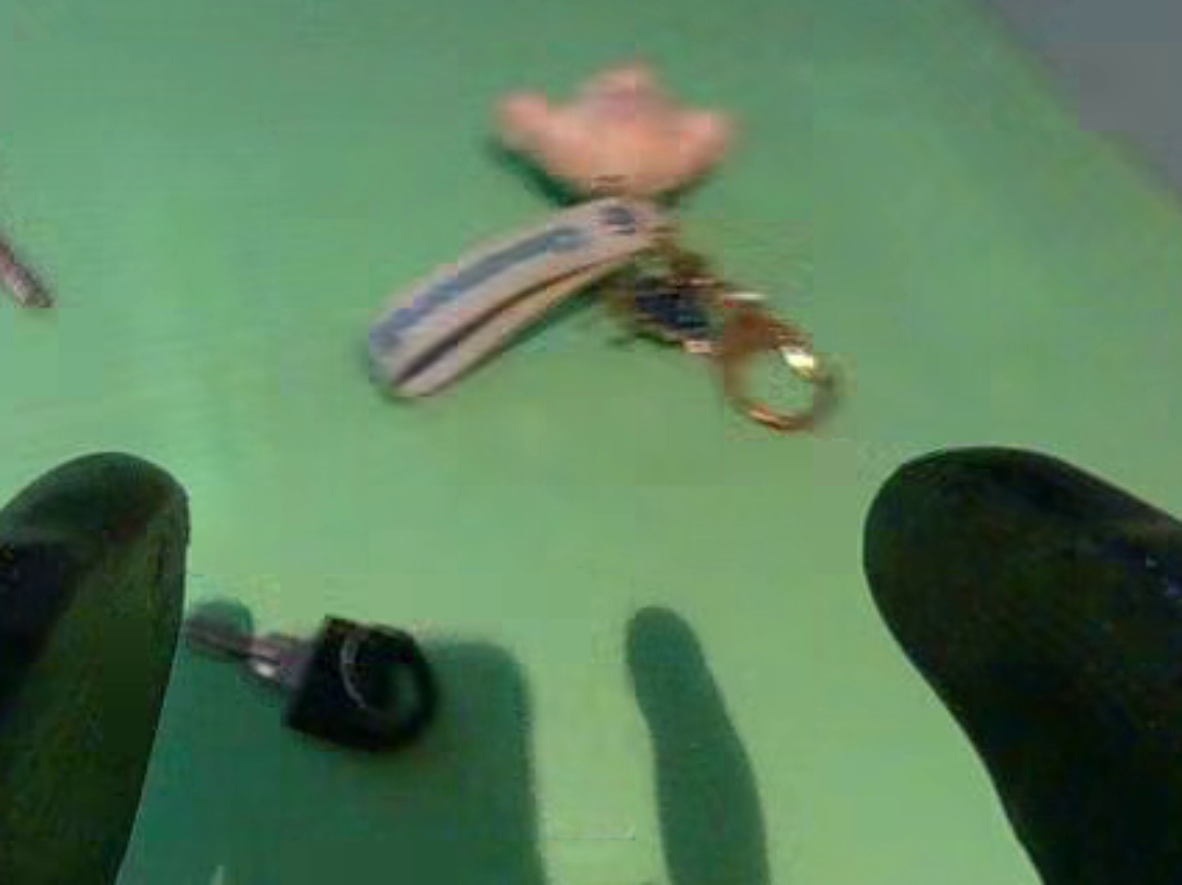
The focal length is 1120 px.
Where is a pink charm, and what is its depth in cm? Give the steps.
Pixel: (620, 137)
Edge pixels: (531, 159), (714, 113)
Span in pixels = √((714 − 531)² + (159 − 113)²) = 189 px
Real span ≈ 4.0 cm
Distance = focal length × real span ÷ span in pixels = 1120 × 4.0 ÷ 189 = 23.7 cm
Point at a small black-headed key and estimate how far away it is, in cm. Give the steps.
Pixel: (362, 689)
Edge pixels: (297, 732), (315, 636)
Span in pixels = √((315 − 297)² + (732 − 636)²) = 98 px
Real span ≈ 1.5 cm
Distance = focal length × real span ÷ span in pixels = 1120 × 1.5 ÷ 98 = 17.1 cm
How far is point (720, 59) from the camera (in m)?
0.29
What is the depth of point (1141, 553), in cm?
7.4
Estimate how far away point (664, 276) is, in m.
0.23
